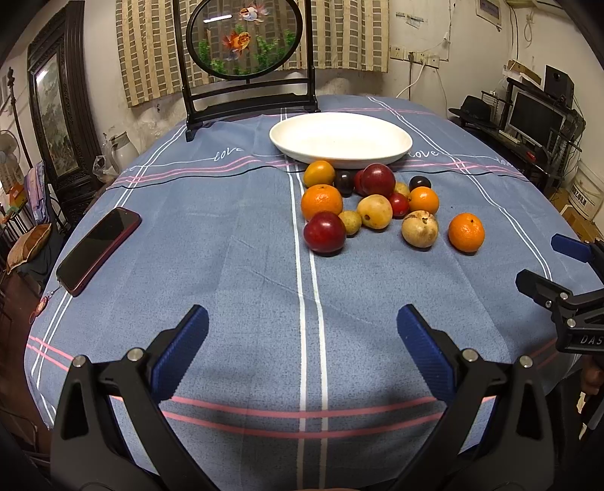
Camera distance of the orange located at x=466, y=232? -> The orange located at x=466, y=232 sits about 19.7cm away.
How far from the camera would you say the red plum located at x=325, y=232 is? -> It's 20.2cm away.
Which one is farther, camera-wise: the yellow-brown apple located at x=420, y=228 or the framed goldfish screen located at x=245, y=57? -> The framed goldfish screen, I'd say.
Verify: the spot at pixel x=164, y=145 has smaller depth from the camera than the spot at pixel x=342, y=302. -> Nope
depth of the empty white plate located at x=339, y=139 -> It's about 41.1cm away.
